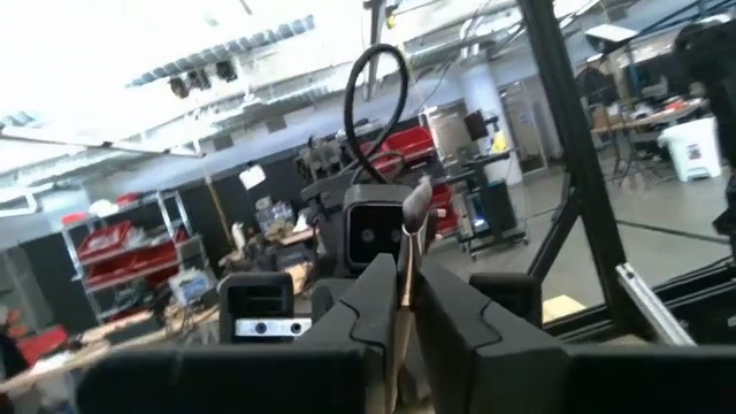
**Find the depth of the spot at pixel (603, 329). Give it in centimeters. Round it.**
56 cm.

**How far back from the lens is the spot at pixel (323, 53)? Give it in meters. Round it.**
4.44 m.

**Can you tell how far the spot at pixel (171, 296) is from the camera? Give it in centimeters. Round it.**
214 cm.

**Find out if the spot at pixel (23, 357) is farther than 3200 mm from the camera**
No.

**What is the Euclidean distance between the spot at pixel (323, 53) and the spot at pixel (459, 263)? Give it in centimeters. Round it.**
291 cm.

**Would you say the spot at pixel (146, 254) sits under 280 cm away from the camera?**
No.

